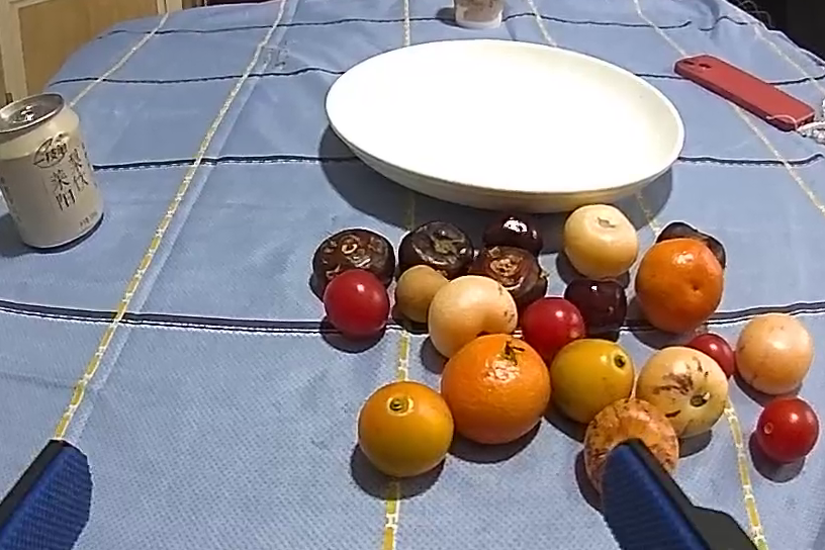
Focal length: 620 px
If the photo were rotated 180 degrees, which side of the small orange located at (496, 381) would the big orange located at (676, 280) be on, right or left? Left
Turn the picture a full 360 degrees. Is the small orange located at (496, 381) now to the right or left of the big orange located at (676, 280)? Left
